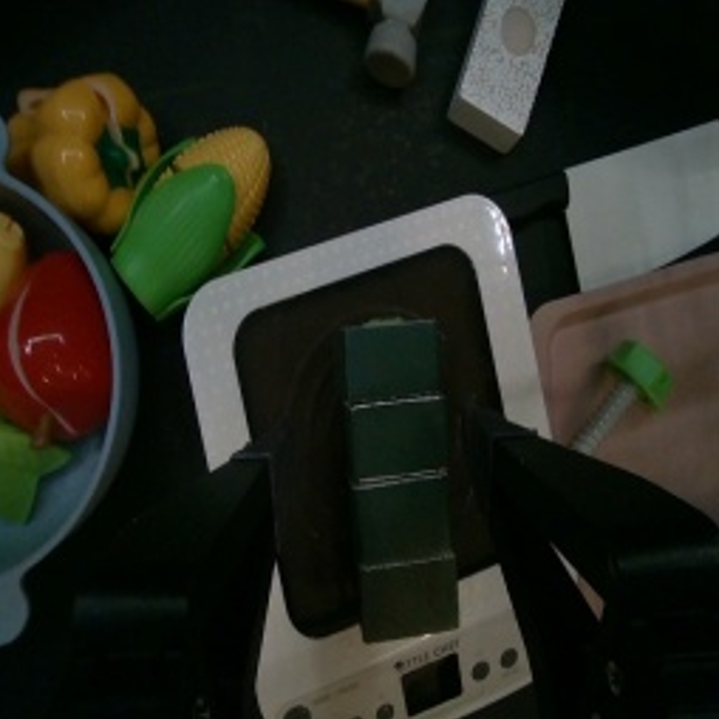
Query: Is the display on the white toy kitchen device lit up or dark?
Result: Dark
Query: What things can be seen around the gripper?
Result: Toy corn, a yellow pepper, a bowl of toy food, a knife, a green-headed bolt, a pink tray, a green block, a white toy kitchen device
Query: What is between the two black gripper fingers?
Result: A dark green block with segments
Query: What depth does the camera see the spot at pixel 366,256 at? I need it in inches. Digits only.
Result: 8
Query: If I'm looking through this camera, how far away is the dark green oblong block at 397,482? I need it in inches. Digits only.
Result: 7
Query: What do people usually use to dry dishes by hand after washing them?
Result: A dish towel
